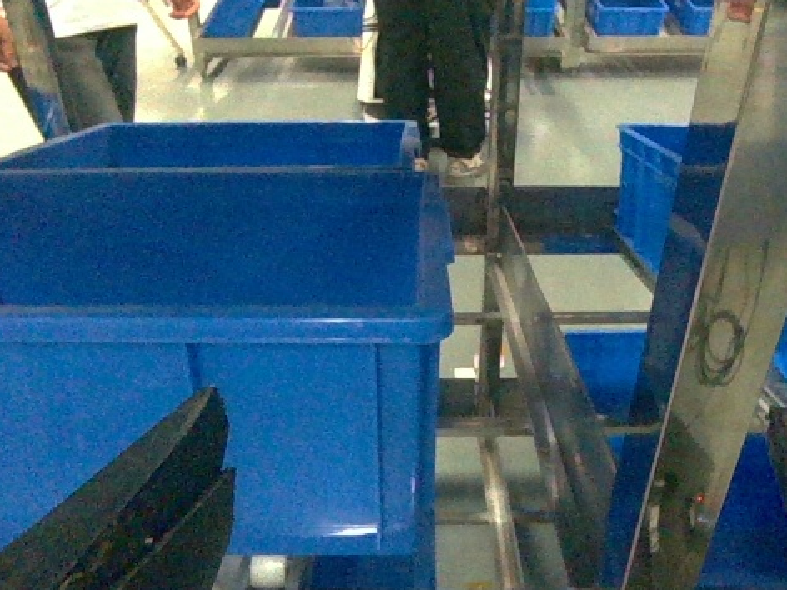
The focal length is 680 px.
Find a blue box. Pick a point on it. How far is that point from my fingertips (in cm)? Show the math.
Where the fingertips would meet: at (507, 397), depth ≈ 10.0 cm
Blue box: at (335, 144), depth ≈ 93.0 cm
Forward = object depth - fingertip depth = 93.0 - 10.0 = 83.0 cm
Right of the fingertips ≈ -16.3 cm
Down from the fingertips ≈ -16.0 cm
Straight-line distance = √(forward² + right² + down²) = √(83.0² + (-16.3)² + (-16.0)²) = 86.1 cm
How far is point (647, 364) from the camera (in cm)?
29.9
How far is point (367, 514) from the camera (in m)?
0.413
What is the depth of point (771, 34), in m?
0.199
